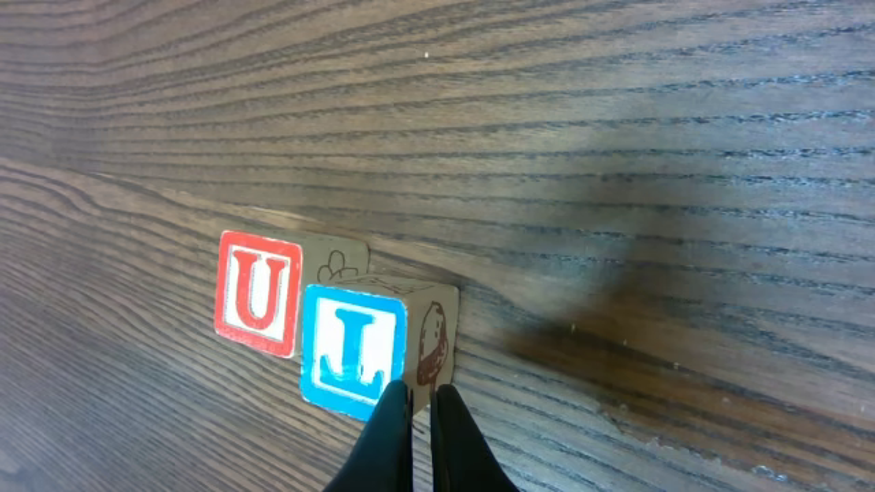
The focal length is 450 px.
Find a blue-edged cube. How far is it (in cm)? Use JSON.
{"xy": [380, 319], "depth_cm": 10.2}
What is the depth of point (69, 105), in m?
0.212
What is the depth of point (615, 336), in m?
0.108
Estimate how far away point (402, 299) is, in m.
0.100
